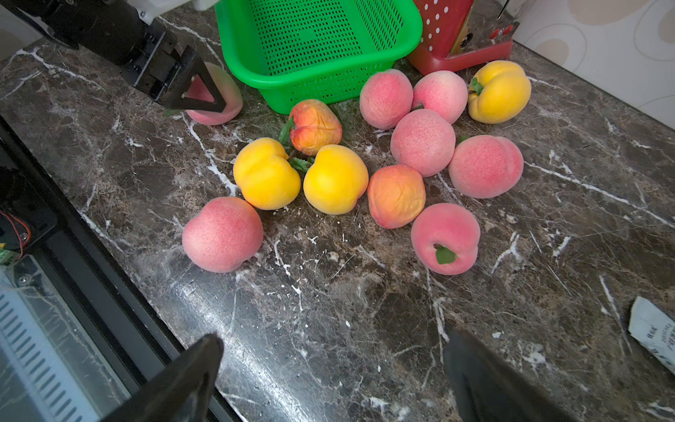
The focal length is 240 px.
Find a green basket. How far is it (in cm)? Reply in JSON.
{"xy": [301, 49], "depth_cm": 42.3}
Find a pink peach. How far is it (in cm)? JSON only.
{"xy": [486, 164], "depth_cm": 28.3}
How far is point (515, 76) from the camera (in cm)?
32.5
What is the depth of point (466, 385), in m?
0.084
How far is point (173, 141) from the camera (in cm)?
36.3
